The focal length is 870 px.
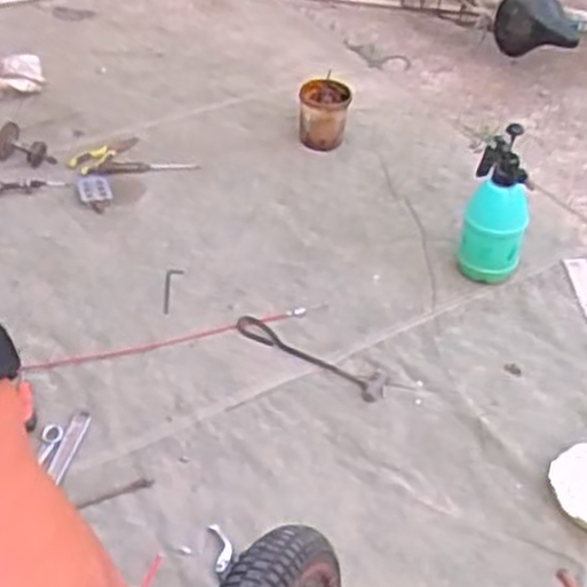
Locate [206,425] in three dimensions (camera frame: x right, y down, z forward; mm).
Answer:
(-145, 220, 1437)

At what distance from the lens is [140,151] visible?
76.31 inches

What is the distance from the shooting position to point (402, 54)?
2.234m

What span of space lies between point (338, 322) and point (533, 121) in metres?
0.755

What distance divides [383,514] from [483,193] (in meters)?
0.610

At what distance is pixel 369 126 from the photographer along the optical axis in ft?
6.544

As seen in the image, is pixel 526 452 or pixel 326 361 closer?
pixel 526 452

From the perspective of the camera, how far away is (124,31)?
2388 millimetres

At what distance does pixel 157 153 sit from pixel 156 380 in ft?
2.153

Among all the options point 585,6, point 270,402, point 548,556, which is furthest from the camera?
point 585,6

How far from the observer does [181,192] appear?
1886mm

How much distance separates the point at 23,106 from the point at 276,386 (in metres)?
1.107

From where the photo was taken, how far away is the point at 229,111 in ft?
6.845

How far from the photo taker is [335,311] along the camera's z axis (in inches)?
65.02

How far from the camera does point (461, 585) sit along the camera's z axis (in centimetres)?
124.6

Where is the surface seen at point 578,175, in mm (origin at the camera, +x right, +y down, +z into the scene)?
(627, -259, 1938)

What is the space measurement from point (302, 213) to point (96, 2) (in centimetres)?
113.4

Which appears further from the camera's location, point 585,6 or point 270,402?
point 585,6

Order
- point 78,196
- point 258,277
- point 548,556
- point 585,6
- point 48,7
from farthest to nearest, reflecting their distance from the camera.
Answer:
1. point 48,7
2. point 585,6
3. point 78,196
4. point 258,277
5. point 548,556

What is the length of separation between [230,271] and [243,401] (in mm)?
326

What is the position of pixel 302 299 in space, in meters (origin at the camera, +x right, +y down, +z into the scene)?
(0.017, 0.011, 1.668)

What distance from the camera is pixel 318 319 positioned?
5.359ft

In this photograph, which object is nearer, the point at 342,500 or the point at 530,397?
the point at 342,500
